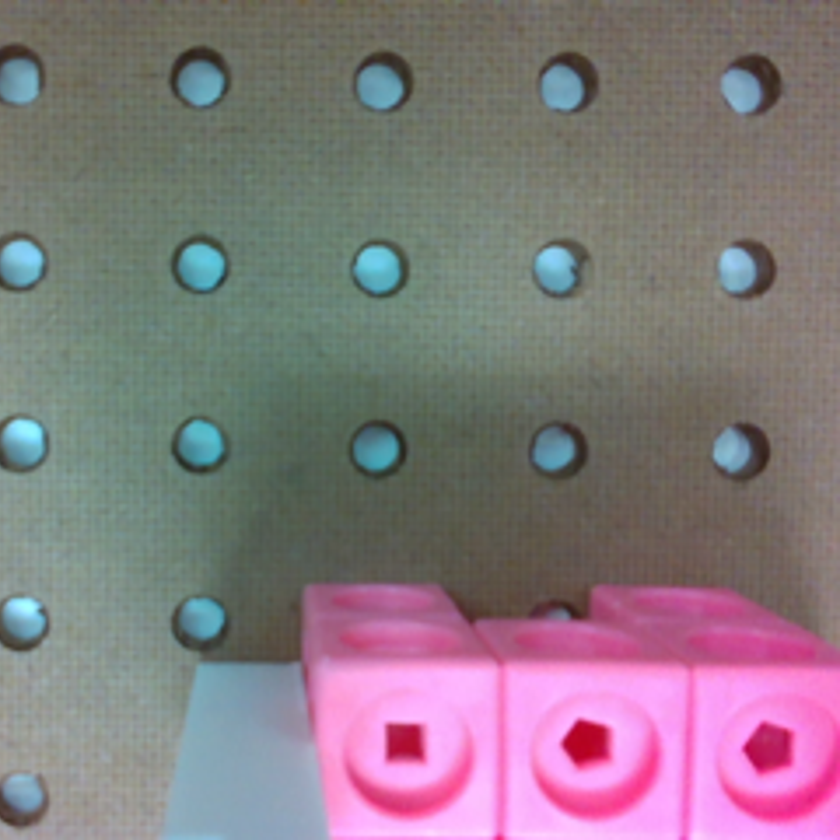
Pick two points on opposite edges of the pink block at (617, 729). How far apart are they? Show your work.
Actual span ≈ 1.8 cm
Edge pixels: (505, 729), (684, 729)
Span in the image = 684 − 505 = 179 px
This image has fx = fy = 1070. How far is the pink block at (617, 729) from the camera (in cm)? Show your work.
Distance from the camera = focal length × actual span / span in the image = 1070 × 1.8 / 179 = 10.8 cm
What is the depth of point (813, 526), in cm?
14.9
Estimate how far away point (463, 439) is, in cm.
14.7
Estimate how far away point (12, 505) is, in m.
0.147
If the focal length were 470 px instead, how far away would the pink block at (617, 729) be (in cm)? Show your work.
Distance from the camera = focal length × actual span / span in the image = 470 × 1.8 / 179 = 4.7 cm
